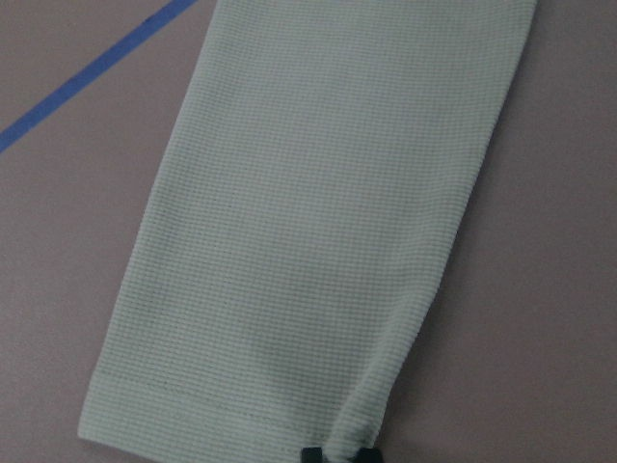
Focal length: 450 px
- How far from the camera would you say the point at (461, 273) is? Tell me briefly.
- 0.171 meters, roughly.
- So how far away from us is the point at (11, 239) in this picture? Answer in a sentence.
- Its depth is about 0.202 meters.
- I want to know how far the point at (356, 381) is from the camera. Tell me briefly.
- 0.167 meters.
- what is distance of the point at (135, 42) to the camera
Tell me briefly.
- Looks like 0.221 meters.
- What's the straight distance from the point at (135, 42) over to the point at (356, 381)? Answer in a sentence.
- They're about 0.190 meters apart.
